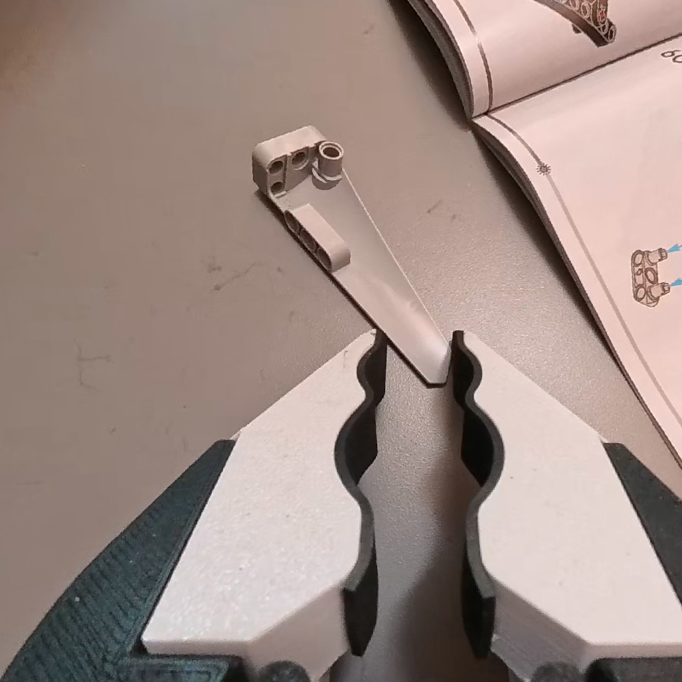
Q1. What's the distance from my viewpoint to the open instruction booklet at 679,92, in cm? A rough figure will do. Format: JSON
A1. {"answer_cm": 16}

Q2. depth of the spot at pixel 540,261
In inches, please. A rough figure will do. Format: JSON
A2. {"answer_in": 6}

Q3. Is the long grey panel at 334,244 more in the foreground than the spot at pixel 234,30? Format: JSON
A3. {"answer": true}

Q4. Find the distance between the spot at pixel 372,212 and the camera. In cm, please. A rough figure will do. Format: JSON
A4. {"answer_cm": 17}

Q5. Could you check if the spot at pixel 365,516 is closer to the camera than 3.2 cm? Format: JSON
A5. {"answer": false}

